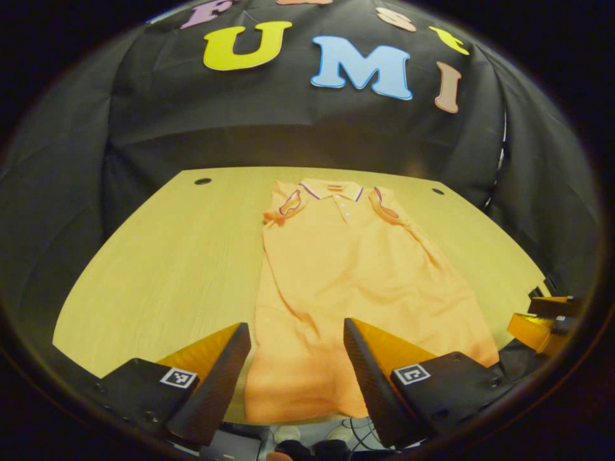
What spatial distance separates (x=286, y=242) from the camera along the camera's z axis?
1.213 feet

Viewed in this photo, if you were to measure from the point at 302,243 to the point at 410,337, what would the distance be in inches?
10.10

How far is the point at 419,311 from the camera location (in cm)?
25.3

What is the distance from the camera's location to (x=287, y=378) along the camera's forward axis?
0.170 metres

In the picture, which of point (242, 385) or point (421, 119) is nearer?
point (242, 385)

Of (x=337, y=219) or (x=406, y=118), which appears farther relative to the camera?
(x=406, y=118)

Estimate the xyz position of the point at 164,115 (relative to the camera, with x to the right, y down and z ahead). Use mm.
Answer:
(-523, -499, 507)

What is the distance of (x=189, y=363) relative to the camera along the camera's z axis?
71 mm

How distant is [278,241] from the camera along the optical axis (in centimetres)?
37.1

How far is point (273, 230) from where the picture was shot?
0.394 meters

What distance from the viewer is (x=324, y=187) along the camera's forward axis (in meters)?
0.573

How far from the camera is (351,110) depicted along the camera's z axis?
59.1 cm

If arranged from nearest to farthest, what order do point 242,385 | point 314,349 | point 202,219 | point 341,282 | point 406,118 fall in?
point 242,385
point 314,349
point 341,282
point 202,219
point 406,118

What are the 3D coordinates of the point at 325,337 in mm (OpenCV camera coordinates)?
(23, 147, 218)

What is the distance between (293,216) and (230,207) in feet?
0.510

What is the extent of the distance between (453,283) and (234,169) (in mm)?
753

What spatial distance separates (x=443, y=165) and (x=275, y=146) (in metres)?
0.756

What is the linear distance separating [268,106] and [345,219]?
50.3cm

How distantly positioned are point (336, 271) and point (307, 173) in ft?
1.571

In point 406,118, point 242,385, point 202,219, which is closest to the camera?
point 242,385

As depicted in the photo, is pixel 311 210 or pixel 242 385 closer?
pixel 242 385

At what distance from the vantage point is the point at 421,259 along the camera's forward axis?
0.352 meters

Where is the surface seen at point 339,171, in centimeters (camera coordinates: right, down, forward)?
(12.2, -25.2, 74.2)
